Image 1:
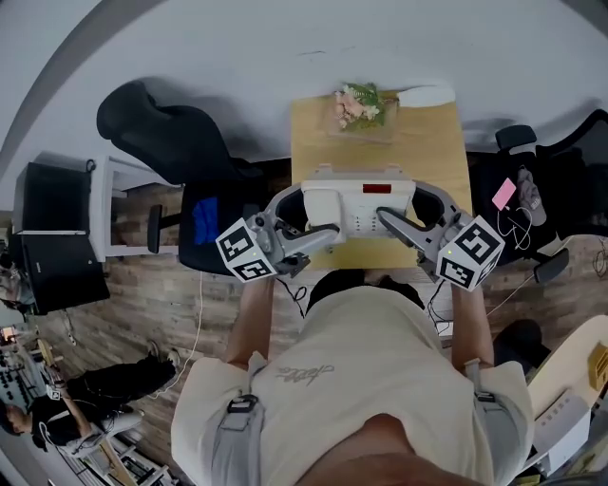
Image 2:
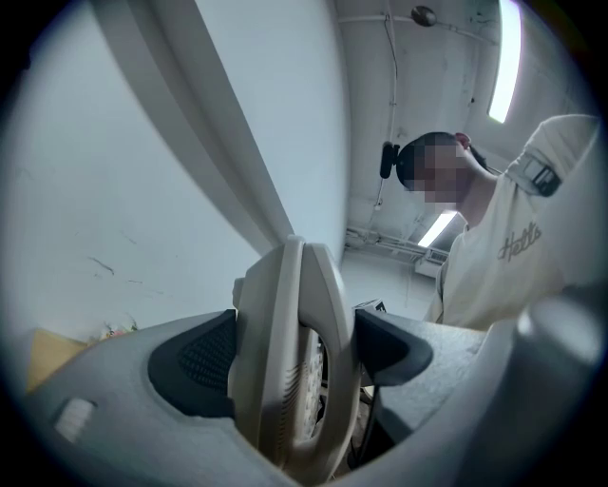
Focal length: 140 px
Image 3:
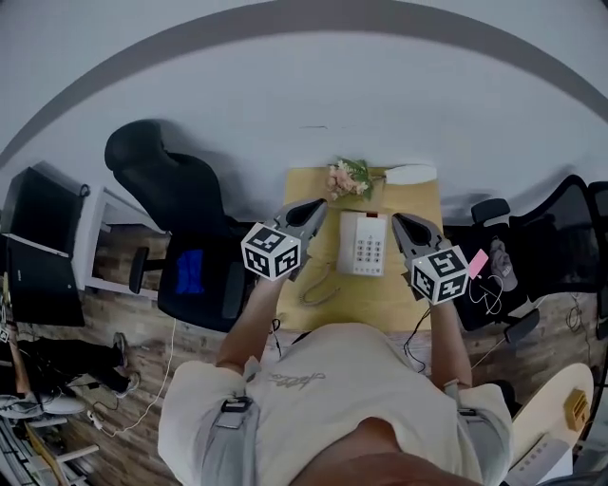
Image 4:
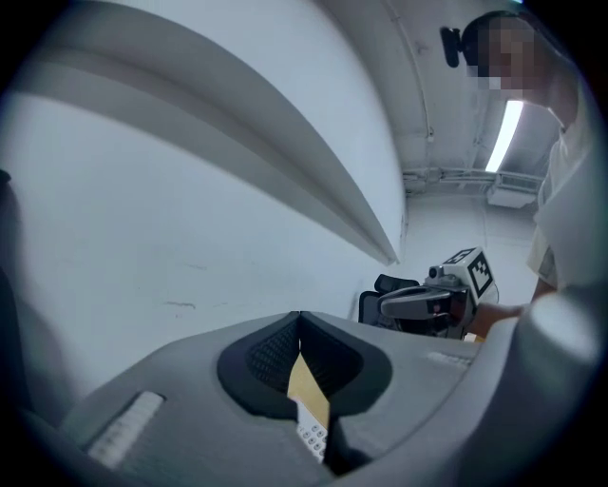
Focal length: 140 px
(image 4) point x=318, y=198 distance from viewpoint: 2.1 ft
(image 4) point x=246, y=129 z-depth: 1.1 ft
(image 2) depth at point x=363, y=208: 8.2 ft
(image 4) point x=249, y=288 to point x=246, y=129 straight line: 1.6 ft
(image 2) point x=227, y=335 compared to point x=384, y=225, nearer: Point x=227, y=335
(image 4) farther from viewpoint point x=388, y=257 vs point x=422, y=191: Point x=422, y=191
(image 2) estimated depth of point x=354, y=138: 5.2 ft
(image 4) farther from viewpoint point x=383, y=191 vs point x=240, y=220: Point x=383, y=191
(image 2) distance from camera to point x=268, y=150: 1.4 ft
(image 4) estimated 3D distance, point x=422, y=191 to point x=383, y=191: 9.1 ft
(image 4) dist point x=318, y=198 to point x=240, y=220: 1.2 ft
